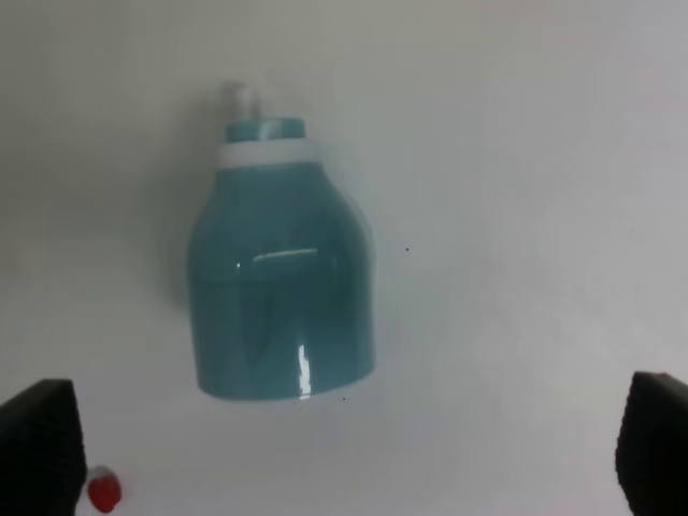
1. Please report the distance between the lens and point 396,399. No need to be exact.
The depth is 11 inches.
2. What's the depth of point 552,102 in this frame? No need to be exact.
Estimated at 11 inches.
3. Between point 195,423 and point 396,399, how far is it? No need to be exact.
Best guess: 4 inches.
